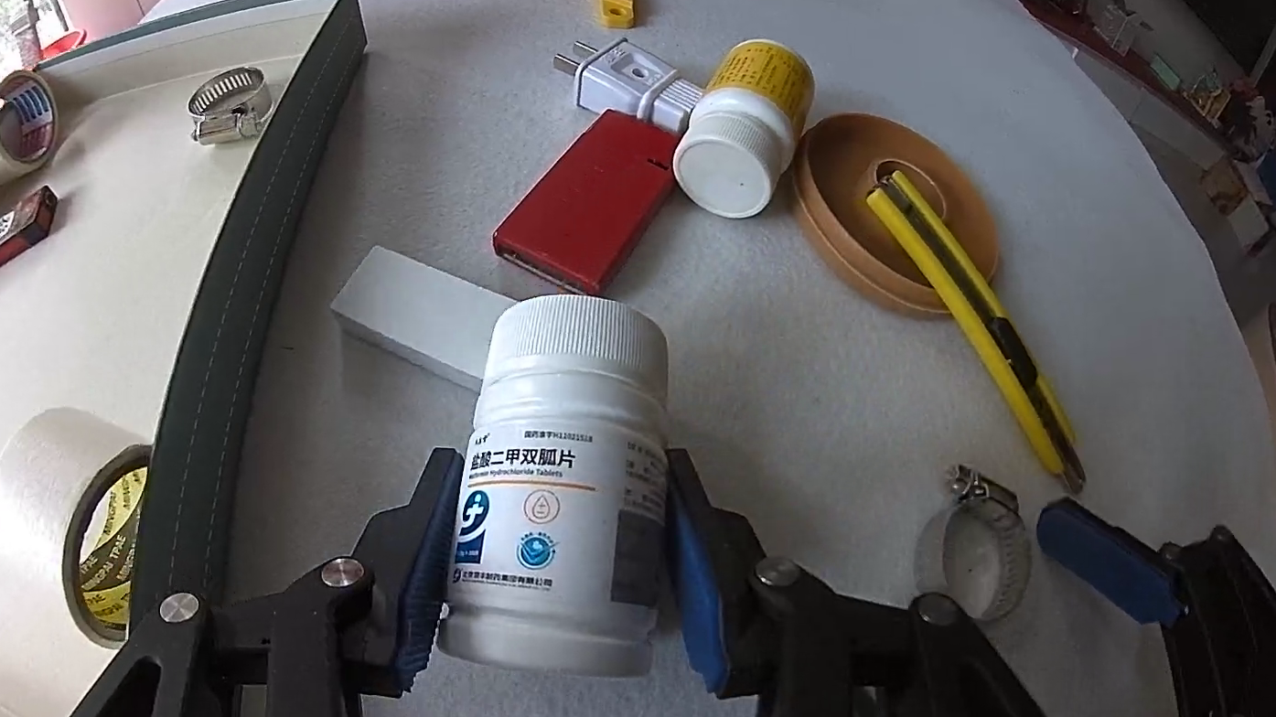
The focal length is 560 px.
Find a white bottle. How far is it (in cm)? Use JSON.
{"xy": [559, 537], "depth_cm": 8.3}
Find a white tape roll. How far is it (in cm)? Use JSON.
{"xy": [86, 462], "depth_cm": 7.5}
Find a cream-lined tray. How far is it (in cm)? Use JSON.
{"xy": [80, 322], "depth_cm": 13.7}
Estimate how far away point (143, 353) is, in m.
0.13
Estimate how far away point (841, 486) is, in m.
0.12
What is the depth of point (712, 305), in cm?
15.2
